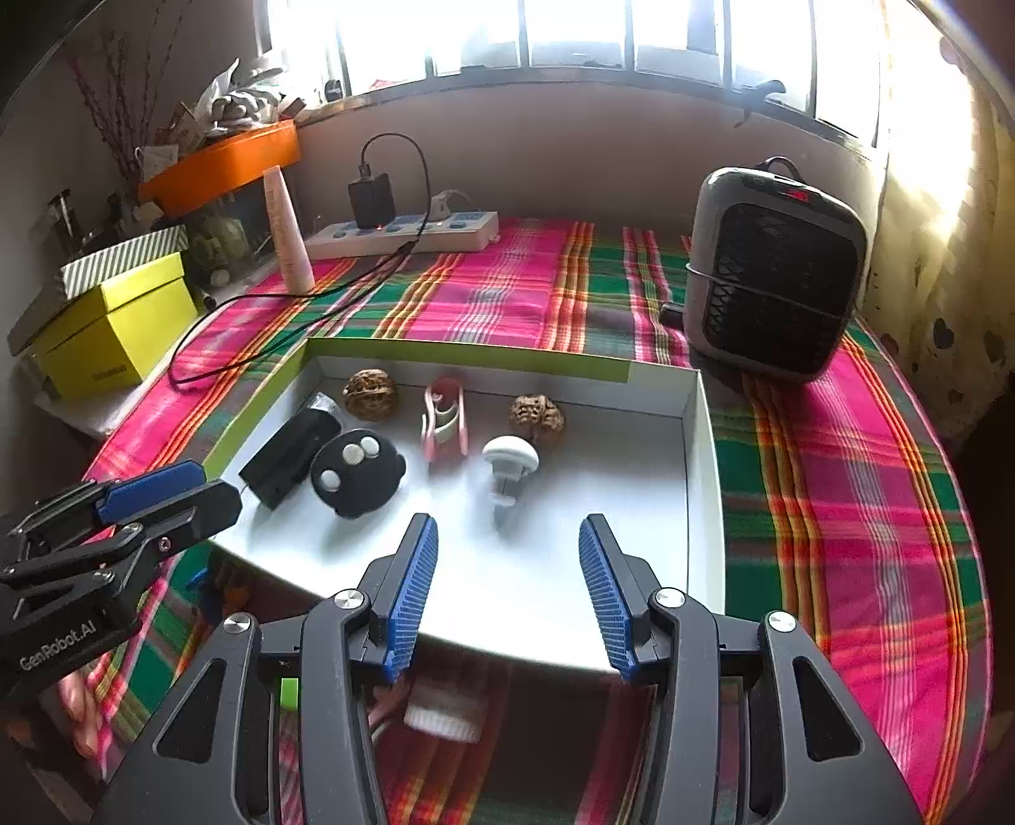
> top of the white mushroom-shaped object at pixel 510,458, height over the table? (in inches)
about 1.0 inches
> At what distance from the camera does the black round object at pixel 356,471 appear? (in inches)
about 6.8 inches
